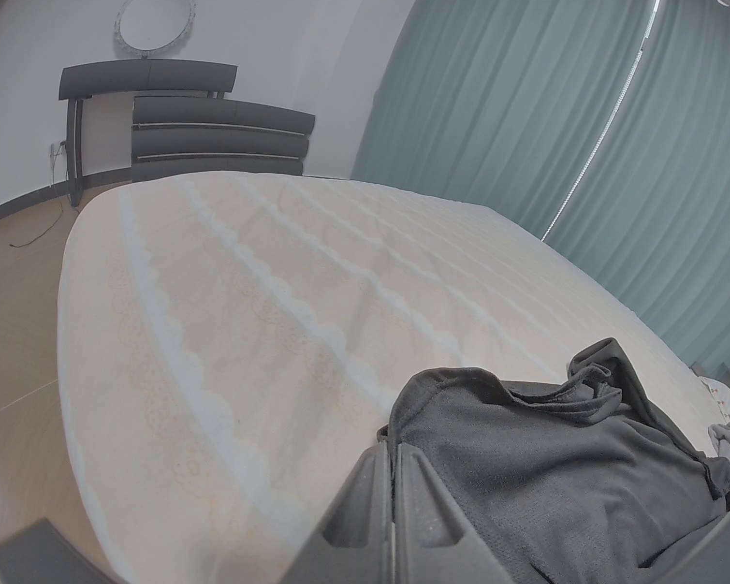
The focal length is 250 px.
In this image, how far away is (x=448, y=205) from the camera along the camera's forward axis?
0.74 meters

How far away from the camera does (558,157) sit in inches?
43.07

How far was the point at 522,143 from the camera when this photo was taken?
47.86 inches

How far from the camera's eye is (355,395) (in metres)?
0.13

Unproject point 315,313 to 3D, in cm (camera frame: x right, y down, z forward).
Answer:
(-3.3, 1.4, 16.8)

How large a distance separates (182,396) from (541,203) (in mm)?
1693

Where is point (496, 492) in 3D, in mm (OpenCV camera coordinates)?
(66, 102, 92)

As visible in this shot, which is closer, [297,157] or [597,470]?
[597,470]

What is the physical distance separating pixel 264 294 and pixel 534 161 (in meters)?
1.66

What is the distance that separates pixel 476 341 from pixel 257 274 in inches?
7.28

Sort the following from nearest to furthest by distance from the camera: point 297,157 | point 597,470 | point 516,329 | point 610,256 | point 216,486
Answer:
point 216,486 → point 597,470 → point 516,329 → point 610,256 → point 297,157

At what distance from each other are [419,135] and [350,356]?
1962mm

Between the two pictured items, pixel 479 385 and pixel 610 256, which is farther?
pixel 610 256

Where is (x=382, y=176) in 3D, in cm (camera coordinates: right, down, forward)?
(12.5, -94.7, 198.4)

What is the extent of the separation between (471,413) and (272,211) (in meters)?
0.28

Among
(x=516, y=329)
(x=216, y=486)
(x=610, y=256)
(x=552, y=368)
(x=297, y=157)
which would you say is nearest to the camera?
(x=216, y=486)

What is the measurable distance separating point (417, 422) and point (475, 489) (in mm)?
46

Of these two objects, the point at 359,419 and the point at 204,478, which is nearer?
the point at 204,478

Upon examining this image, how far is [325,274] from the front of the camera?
0.21 m

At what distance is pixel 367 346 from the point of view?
157 millimetres

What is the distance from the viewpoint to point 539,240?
100.6 cm

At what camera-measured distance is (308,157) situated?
183.7 centimetres

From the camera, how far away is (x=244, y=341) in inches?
5.25
